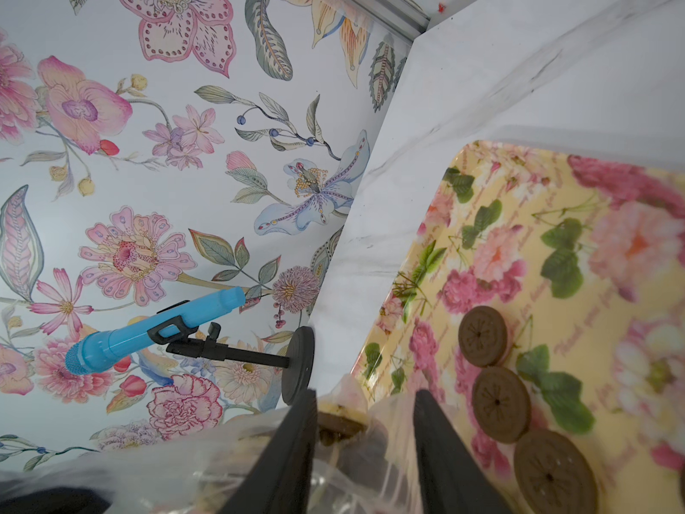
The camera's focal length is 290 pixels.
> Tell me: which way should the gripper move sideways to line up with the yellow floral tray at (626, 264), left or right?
right
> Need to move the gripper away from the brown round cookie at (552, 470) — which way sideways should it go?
left
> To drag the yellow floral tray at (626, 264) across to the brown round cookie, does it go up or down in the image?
down
